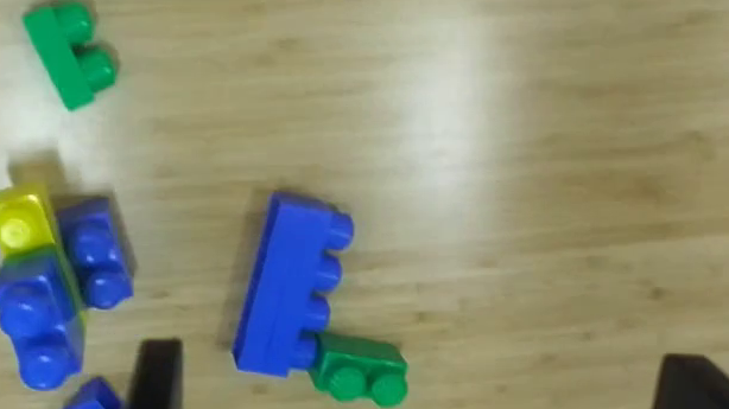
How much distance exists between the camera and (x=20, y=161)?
22.00 inches

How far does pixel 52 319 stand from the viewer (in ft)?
1.456

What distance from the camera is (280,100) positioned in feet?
1.946

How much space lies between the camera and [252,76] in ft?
1.916

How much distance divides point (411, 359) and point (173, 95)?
0.272 meters

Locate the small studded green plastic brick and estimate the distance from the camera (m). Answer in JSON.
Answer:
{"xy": [360, 371], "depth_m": 0.609}

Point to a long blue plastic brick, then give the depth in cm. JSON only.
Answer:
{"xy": [277, 285], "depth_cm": 59.5}

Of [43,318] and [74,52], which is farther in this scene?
[74,52]

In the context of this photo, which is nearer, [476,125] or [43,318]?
[43,318]

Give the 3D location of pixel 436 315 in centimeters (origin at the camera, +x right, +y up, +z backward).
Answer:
(5.4, -8.5, -66.9)

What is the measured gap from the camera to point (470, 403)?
699 millimetres

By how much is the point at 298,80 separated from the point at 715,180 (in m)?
0.329

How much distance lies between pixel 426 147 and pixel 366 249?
3.34 inches

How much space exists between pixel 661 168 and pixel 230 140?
322mm

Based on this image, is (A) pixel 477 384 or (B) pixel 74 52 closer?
(B) pixel 74 52

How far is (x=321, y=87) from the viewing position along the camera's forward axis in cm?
59.7

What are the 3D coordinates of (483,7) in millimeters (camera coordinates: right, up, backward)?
(78, 132, -612)

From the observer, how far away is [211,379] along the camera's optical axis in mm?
638

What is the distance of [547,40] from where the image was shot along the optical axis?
62.9 cm
